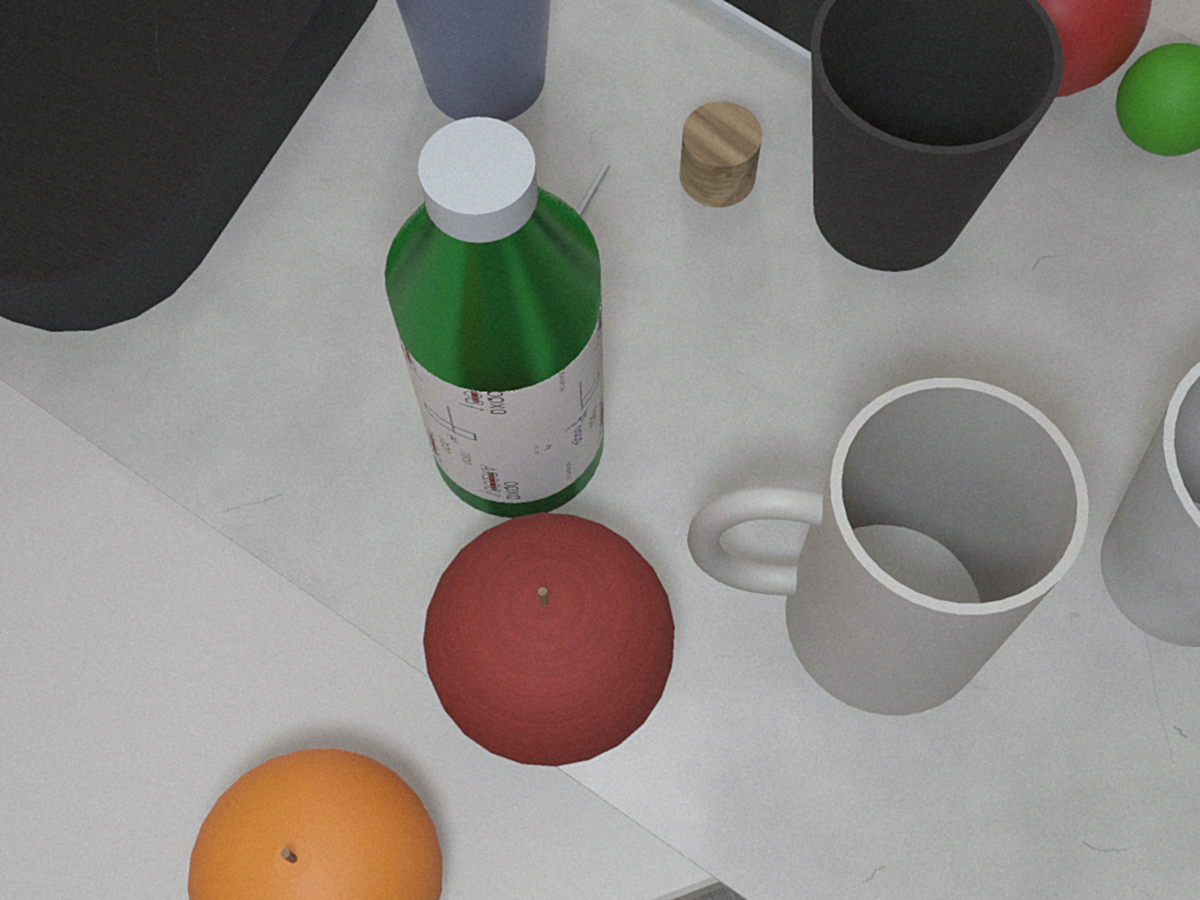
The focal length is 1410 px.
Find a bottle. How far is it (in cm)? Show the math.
Position in the image: (500, 323)
Edges: (394, 319), (601, 314)
Apparent size = sqrt((601 - 394)^2 + (319 - 314)^2) = 207 px
Real size ≈ 5.9 cm
Depth = focal length * real size / apparent size = 1410 * 5.9 / 207 = 40.2 cm
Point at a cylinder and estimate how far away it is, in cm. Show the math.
Position in the image: (720, 154)
Edges: (711, 206), (726, 102)
Apparent size = sqrt((726 - 711)^2 + (206 - 102)^2) = 105 px
Real size ≈ 4.0 cm
Depth = focal length * real size / apparent size = 1410 * 4.0 / 105 = 53.7 cm
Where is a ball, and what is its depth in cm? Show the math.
Position in the image: (1162, 100)
Edges: (1157, 47), (1157, 154)
Apparent size = 154 - 47 = 107 px
Real size ≈ 4.0 cm
Depth = focal length * real size / apparent size = 1410 * 4.0 / 107 = 52.7 cm
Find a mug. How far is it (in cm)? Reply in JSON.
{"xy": [928, 521], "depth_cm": 48.2}
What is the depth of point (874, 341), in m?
0.528
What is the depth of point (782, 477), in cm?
50.6
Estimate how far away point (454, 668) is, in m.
0.417
